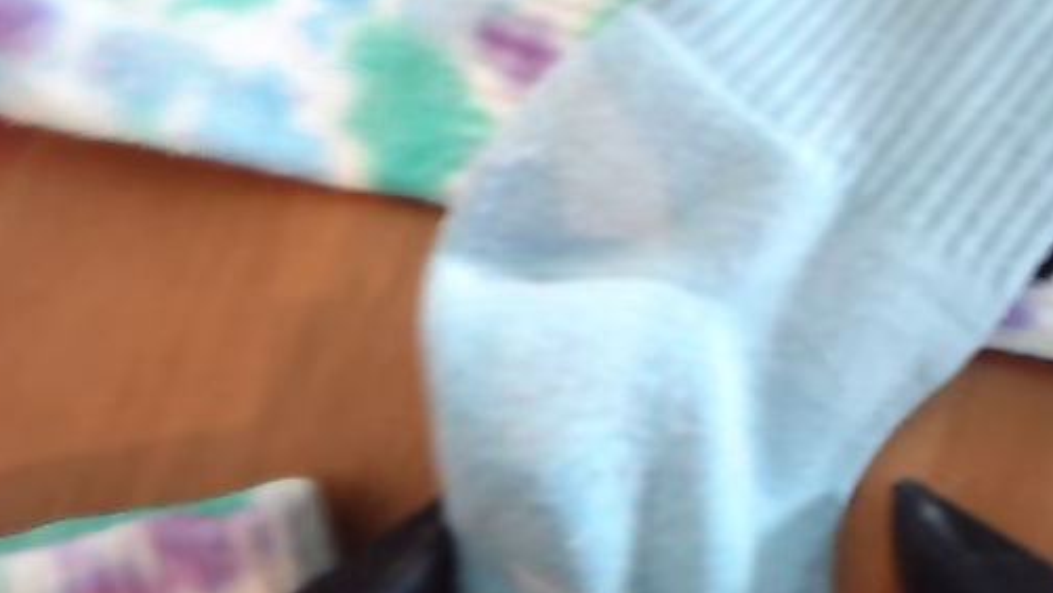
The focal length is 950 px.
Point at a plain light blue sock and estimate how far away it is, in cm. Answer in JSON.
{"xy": [679, 421], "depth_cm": 11.1}
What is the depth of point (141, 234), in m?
0.15
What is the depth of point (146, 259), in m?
0.15
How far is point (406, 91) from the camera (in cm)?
14.1
